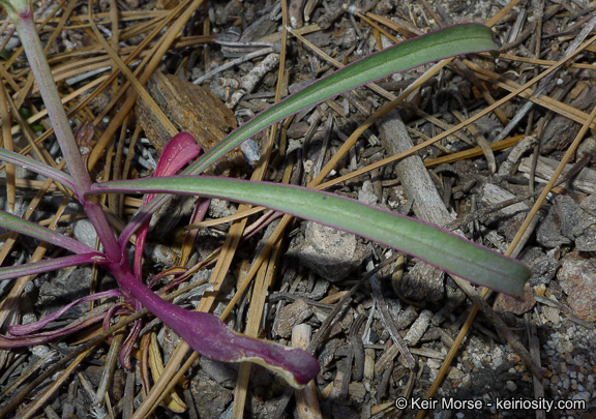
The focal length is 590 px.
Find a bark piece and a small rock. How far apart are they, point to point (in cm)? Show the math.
Bark piece: at (421, 206), depth ~ 11.1 cm
Small rock: at (330, 251), depth ~ 10.6 cm
Difference in the image plane ~ 1.9 cm
Depth difference = 11.1 - 10.6 = 0.5 cm
Total distance = sqrt(difference in the image plane**2 + depth difference**2) = sqrt(1.9**2 + 0.5**2) = 2.0 cm
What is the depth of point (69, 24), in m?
0.147
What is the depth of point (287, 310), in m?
0.107
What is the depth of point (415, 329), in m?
0.104
